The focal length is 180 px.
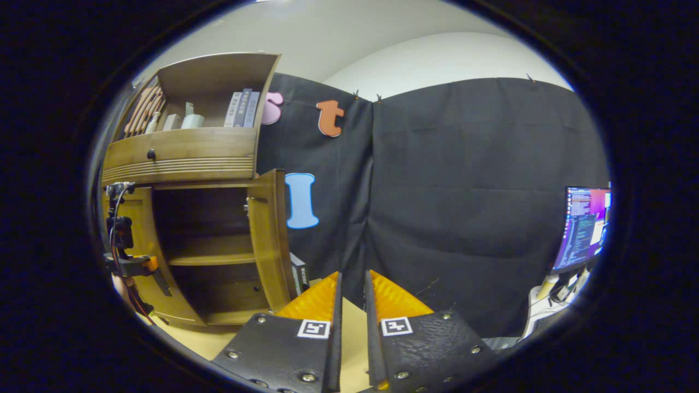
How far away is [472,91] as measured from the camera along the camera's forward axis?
0.56 meters

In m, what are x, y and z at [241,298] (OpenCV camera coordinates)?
(-0.450, 0.461, 0.520)

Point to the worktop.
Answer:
(349, 338)

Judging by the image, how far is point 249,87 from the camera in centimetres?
57.6

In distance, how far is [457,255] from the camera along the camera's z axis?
65.0cm

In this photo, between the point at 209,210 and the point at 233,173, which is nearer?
the point at 233,173

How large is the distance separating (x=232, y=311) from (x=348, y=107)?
1416 mm

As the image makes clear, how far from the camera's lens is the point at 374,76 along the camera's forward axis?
141.3cm

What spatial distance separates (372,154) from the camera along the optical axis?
1.11 meters

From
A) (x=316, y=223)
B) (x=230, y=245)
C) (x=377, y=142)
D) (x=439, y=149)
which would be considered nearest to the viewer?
(x=230, y=245)

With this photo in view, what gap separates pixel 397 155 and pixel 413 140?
141mm

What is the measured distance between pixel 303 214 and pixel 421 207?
1.944 ft

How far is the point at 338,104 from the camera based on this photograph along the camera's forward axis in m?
1.01

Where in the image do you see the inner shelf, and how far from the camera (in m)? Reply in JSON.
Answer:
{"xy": [210, 256], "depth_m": 0.373}

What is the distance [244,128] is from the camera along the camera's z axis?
346 mm

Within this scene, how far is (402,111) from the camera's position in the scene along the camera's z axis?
922 mm

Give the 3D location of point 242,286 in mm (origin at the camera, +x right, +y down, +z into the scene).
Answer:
(-494, 449, 611)

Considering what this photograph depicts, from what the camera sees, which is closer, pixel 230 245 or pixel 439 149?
pixel 230 245

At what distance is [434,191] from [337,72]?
2.71 m
